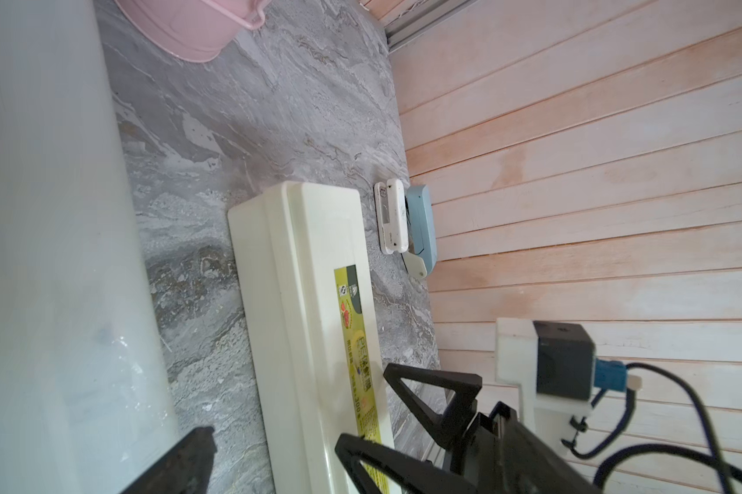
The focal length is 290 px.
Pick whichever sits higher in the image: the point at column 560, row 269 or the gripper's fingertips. The point at column 560, row 269 is higher in the image.
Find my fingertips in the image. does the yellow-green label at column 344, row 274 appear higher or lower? In the image, the yellow-green label at column 344, row 274 appears higher than the fingertips.
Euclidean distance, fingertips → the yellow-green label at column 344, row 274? 137 millimeters from the fingertips.
